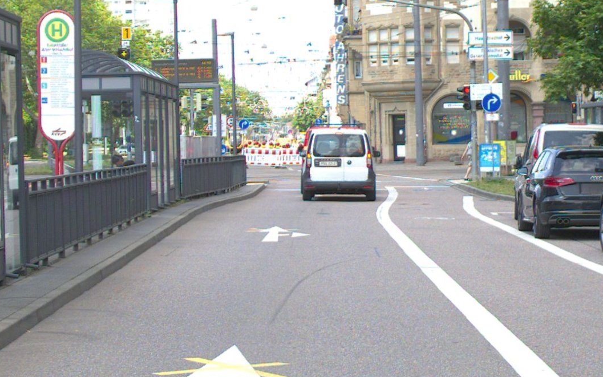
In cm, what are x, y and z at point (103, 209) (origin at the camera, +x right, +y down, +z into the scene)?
(-253, 26, 2508)

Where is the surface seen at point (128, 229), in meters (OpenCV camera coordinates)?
(-2.50, 0.59, 28.32)

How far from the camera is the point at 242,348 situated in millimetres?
14107

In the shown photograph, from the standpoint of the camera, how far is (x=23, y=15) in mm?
18556

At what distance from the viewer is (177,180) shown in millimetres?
37650

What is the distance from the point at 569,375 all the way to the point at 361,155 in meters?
35.5

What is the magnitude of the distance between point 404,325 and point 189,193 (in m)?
24.9

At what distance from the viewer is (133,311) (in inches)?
673

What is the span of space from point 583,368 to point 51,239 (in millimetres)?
8510

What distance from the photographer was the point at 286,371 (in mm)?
12940

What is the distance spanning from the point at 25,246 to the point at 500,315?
182 inches

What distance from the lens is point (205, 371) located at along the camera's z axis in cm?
1285

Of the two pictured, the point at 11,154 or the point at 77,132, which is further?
the point at 77,132

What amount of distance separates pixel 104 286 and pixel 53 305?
3.27m

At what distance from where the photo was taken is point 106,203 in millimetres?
25455

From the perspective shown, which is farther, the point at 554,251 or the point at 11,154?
the point at 554,251

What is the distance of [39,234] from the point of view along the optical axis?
1960 cm

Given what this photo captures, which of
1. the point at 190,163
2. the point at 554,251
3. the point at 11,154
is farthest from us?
the point at 190,163

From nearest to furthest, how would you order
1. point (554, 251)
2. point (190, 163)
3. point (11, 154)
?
point (11, 154) < point (554, 251) < point (190, 163)

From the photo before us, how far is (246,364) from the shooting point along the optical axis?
13139 mm

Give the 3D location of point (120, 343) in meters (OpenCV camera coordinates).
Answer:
(-1.34, 1.14, 14.48)

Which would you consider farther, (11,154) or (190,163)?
(190,163)

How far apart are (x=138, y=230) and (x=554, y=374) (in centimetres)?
1706
